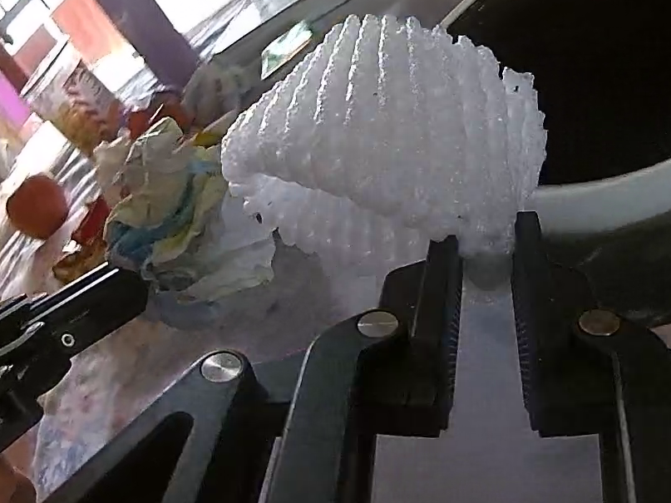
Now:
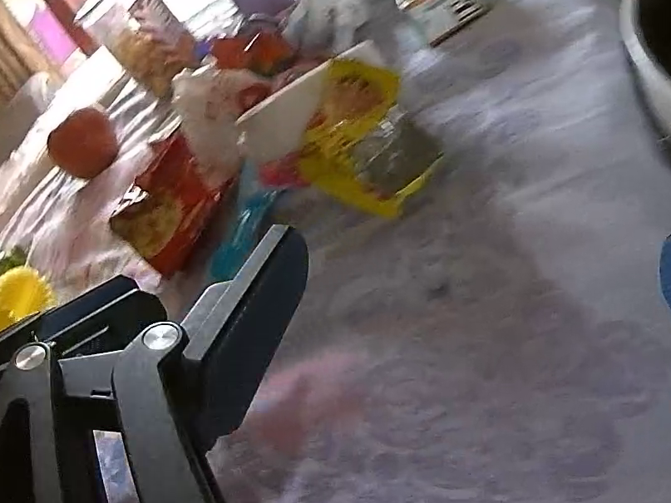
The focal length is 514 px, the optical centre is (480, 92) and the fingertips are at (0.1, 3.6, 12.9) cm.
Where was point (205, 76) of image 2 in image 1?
[119, 146]
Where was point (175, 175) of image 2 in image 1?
[100, 230]
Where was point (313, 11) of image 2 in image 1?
[205, 82]
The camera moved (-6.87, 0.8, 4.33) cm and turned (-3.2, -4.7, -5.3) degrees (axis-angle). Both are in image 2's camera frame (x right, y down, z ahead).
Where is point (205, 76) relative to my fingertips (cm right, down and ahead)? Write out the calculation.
Same point in image 1: (119, 146)
Lens distortion: too large to triangulate
Estimated depth ≈ 27.6 cm
Right of the camera ≈ -16.4 cm
Down from the camera ≈ -1.0 cm
Offset = (right, down, depth) − fingertips = (-16.4, -1.0, 27.6) − (0.1, 3.6, 12.9) = (-16.5, -4.6, 14.7) cm
If I closed now, would that point be between the fingertips? no
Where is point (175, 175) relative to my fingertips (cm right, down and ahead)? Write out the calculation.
Same point in image 1: (100, 230)
Lens distortion: too large to triangulate
Estimated depth ≈ 24.9 cm
Right of the camera ≈ -17.1 cm
Down from the camera ≈ 4.7 cm
Offset = (right, down, depth) − fingertips = (-17.1, 4.7, 24.9) − (0.1, 3.6, 12.9) = (-17.2, 1.1, 12.0) cm
If I closed now, would that point be between the fingertips? no
